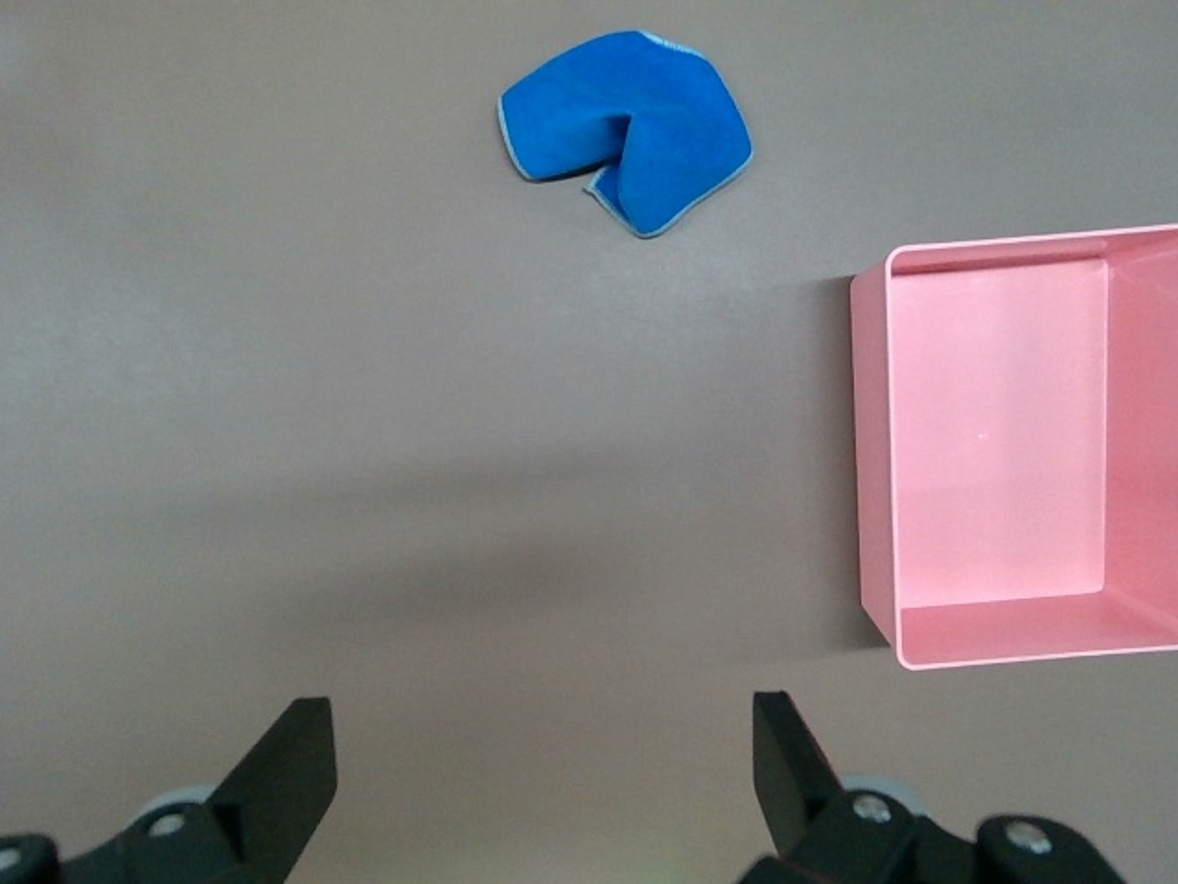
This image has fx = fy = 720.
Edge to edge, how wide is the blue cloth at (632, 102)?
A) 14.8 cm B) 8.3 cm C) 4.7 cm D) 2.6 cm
A
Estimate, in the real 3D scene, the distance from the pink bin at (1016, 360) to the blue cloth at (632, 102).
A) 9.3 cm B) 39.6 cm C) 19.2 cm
B
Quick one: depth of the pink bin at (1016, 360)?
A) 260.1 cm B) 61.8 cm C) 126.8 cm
B
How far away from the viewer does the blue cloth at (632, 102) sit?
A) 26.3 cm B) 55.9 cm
B
